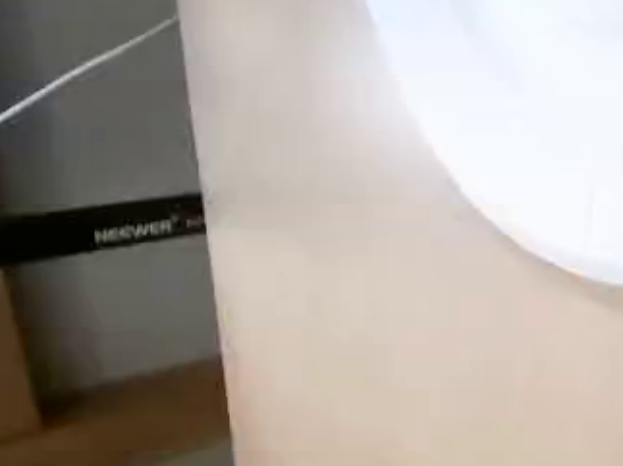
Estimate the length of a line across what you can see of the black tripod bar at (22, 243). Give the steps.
Real size ≈ 2.6 cm
Opposite edges: (18, 216), (25, 262)
Apparent size = √((25 − 18)² + (262 − 216)²) = 47 px
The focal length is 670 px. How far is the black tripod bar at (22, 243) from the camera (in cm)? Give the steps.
Depth = focal length × real size / apparent size = 670 × 2.6 / 47 = 37.1 cm
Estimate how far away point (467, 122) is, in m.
0.17
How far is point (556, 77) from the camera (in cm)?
14.2
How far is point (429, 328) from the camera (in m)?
0.21
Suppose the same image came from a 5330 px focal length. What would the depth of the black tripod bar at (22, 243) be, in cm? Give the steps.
Depth = focal length × real size / apparent size = 5330 × 2.6 / 47 = 294.9 cm
